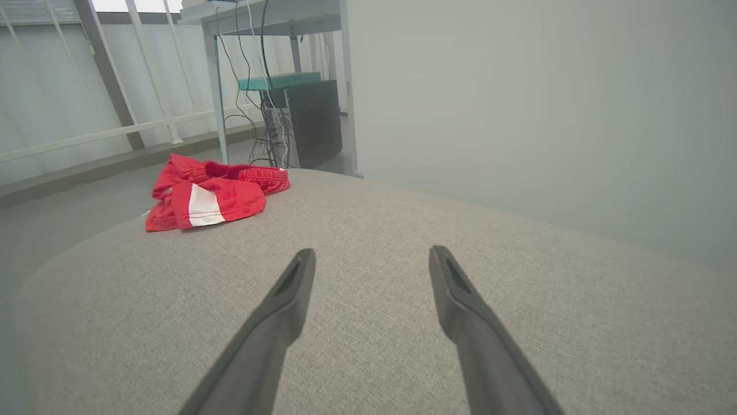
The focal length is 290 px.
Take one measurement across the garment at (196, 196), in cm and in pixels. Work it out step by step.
True size ≈ 17.3 cm
Endpoints: (152, 191), (263, 206)
Apparent size = sqrt((263 - 152)^2 + (206 - 191)^2) = 112 px
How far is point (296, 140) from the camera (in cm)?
128.2
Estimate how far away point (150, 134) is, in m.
1.605
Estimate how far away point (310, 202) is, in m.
0.432
